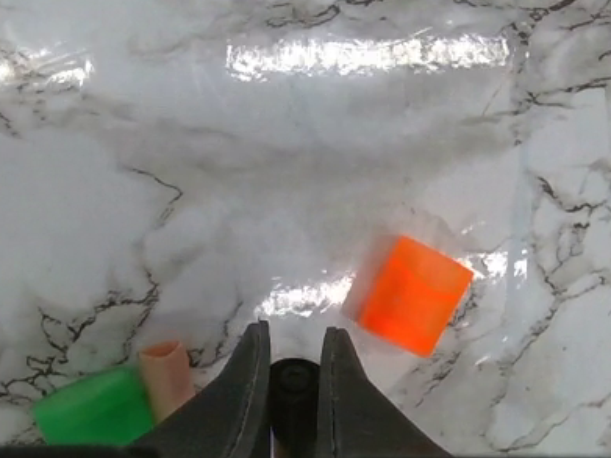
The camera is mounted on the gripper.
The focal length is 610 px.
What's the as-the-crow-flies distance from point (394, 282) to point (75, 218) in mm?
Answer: 90mm
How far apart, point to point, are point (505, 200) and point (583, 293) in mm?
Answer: 50mm
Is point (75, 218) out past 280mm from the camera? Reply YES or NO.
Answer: NO
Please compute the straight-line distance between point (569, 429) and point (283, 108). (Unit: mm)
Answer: 162mm
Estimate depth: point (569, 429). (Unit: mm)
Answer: 224mm
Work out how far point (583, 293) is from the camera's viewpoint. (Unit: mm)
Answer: 216mm
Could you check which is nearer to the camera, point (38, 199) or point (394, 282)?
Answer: Point (38, 199)
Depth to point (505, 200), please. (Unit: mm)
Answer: 200mm
